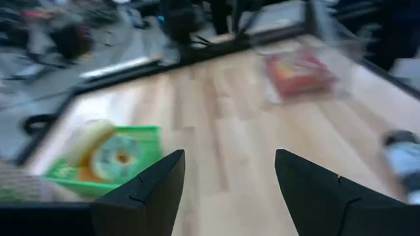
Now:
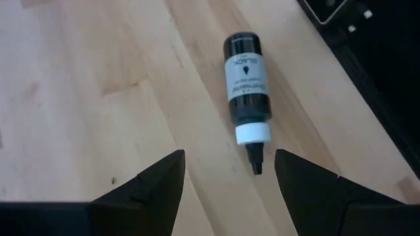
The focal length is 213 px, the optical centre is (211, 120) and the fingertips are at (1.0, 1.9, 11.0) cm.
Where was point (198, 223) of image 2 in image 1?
out of view
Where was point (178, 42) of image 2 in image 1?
[341, 141]
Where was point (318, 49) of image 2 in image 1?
out of view
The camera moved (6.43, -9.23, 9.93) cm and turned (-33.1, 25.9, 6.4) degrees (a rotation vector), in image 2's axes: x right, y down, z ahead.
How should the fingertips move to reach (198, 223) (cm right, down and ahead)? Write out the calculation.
In image 1: out of view, so can't triangulate
Depth by eye ≈ 17.0 cm
Right of the camera = (x − centre x) × depth ÷ focal length = (198 − 211) × 17.0 ÷ 213 = -1.0 cm
Down from the camera = (y − centre y) × depth ÷ focal length = (223 − 120) × 17.0 ÷ 213 = 8.2 cm
From the fingertips = (right, down, depth) − fingertips = (-1.0, 8.2, 17.0) − (1.0, 1.9, 11.0) = (-2.0, 6.3, 6.0) cm
Between the fingers? no
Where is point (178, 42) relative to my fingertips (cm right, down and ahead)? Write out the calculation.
In image 1: (341, 141)
Lens distortion: small
Without the rotation = (341, 141) rotated by (33.1, -25.9, -6.4) degrees = (232, 5)
Parallax in x = 232 − 178 = 54 px
Pixels from centre = 232 − 211 = 21 px
Depth = (focal length × move right − pixels from centre × move ahead) ÷ parallax = (213 × 6.43 − 21 × 9.93) ÷ 54 = (1369.59 − 208.53) ÷ 54 = 1161.06 ÷ 54 = 21.5 cm
Right of the camera = (x − centre x) × depth ÷ focal length = (178 − 211) × 21.5 ÷ 213 = -3.3 cm
Down from the camera = (y − centre y) × depth ÷ focal length = (42 − 120) × 21.5 ÷ 213 = -7.9 cm
From the fingertips = (right, down, depth) − fingertips = (-3.3, -7.9, 21.5) − (1.0, 1.9, 11.0) = (-4.3, -9.8, 10.5) cm
Between the fingers? no
